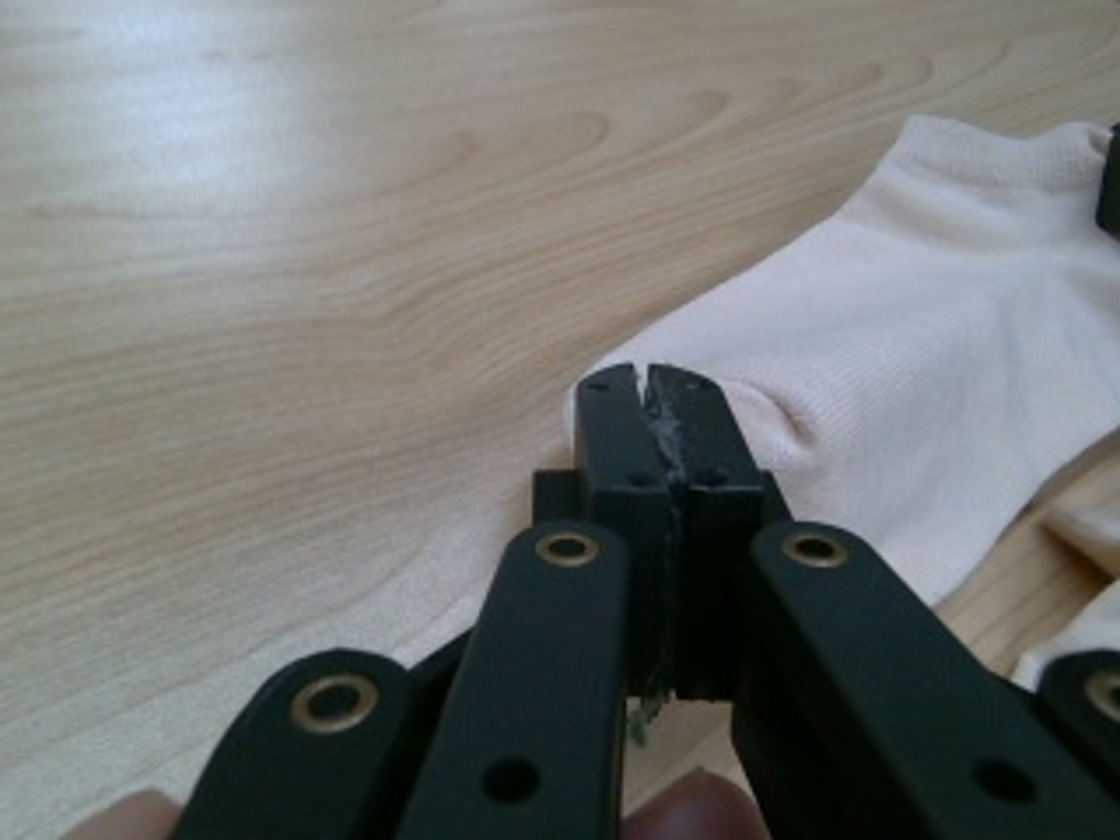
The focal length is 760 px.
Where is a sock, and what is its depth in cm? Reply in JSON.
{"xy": [957, 330], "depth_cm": 15.6}
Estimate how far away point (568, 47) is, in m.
0.232
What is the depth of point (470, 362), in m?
0.153
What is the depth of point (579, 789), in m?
0.048
